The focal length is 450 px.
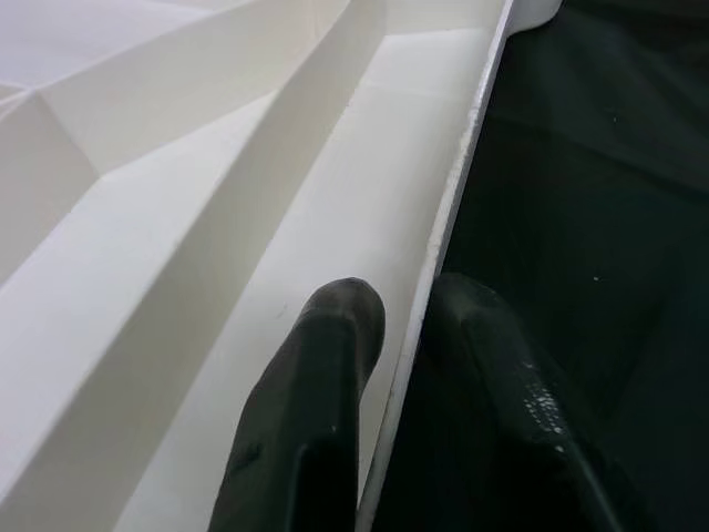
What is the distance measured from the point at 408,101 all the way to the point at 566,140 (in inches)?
3.19

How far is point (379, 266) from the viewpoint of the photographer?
16.0cm

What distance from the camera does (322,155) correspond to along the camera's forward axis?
0.204 metres

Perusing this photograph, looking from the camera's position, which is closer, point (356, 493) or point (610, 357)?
point (356, 493)

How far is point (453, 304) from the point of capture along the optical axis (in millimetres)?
79

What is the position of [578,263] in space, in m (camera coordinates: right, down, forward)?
(0.087, 0.000, 0.180)

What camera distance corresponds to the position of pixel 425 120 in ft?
0.707

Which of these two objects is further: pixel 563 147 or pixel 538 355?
pixel 563 147

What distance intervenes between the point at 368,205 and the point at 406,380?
11.5cm

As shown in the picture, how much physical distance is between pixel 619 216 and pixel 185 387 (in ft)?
0.603

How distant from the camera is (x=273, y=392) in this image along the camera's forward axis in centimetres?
6.5

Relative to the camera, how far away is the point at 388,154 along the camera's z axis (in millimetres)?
205

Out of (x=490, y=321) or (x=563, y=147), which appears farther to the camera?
(x=563, y=147)

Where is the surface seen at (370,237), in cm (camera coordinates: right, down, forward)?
(0.4, -1.0, 17.3)

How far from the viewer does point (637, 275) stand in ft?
0.579

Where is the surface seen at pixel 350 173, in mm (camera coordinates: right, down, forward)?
(-4, -40, 198)

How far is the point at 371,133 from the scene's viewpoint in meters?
0.215

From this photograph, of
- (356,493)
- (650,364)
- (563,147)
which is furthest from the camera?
(563,147)

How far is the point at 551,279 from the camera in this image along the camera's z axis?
17.5 centimetres

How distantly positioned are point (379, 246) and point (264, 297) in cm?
4.6

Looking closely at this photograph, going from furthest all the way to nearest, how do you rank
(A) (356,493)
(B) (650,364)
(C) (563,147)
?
(C) (563,147)
(B) (650,364)
(A) (356,493)

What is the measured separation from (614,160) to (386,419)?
0.642 feet

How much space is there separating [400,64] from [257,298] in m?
0.158
